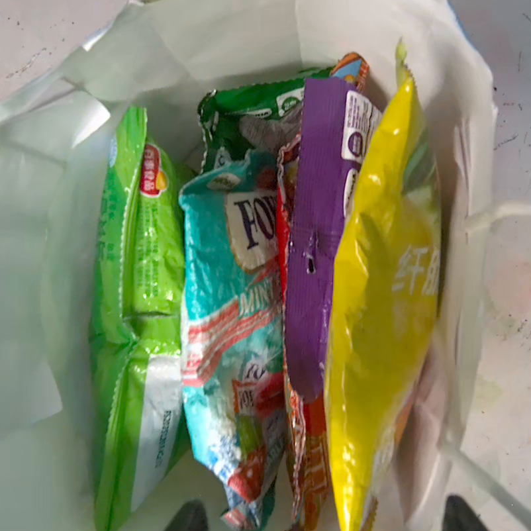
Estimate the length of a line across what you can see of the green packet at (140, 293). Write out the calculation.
Real size ≈ 16.3 cm
Opposite edges: (138, 505), (142, 107)
Size in the image = √((142 − 138)² + (505 − 107)²) = 398 px
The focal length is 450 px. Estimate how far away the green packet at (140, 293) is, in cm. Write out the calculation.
Distance from the camera = focal length × real size / size in the image = 450 × 16.3 / 398 = 18.4 cm
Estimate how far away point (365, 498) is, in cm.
13.6
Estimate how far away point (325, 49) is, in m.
0.218
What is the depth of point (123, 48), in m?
0.161
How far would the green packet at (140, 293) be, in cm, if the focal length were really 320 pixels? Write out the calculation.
Distance from the camera = focal length × real size / size in the image = 320 × 16.3 / 398 = 13.1 cm
